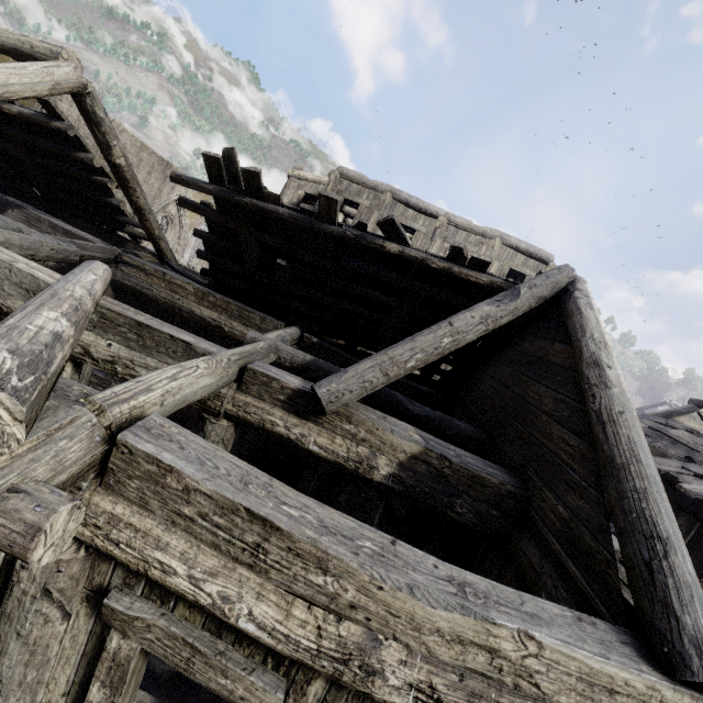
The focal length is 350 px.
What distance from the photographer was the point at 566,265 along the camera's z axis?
19.1ft

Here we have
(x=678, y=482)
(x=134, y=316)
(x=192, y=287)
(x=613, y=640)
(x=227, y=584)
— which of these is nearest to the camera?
(x=227, y=584)

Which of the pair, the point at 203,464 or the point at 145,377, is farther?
the point at 145,377

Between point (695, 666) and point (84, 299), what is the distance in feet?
17.7

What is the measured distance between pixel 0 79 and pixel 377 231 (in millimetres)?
10364

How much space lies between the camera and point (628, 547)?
2871 mm

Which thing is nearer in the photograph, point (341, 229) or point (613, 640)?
point (613, 640)

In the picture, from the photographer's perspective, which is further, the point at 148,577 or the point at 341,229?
the point at 341,229

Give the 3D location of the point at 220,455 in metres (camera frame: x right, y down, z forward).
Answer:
(-0.94, 0.75, 2.53)

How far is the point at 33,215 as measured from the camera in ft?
28.5

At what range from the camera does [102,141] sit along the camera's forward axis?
22.9ft

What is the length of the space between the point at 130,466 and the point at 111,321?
315 centimetres

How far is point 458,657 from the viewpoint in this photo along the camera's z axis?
2.23 meters

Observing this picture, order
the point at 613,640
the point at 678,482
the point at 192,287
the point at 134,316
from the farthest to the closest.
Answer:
the point at 678,482 → the point at 192,287 → the point at 134,316 → the point at 613,640

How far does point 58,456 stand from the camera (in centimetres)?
202

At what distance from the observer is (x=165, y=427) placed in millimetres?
2512

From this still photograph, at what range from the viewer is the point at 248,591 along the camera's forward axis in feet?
7.30

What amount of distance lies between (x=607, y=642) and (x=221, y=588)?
2604mm

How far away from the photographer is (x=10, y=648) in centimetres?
229

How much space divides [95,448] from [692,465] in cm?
1679

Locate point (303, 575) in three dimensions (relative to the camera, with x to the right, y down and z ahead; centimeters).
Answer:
(-30, 142, 223)

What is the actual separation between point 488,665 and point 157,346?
468 centimetres

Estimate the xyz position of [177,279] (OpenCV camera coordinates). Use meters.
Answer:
(-4.26, -1.76, 8.60)
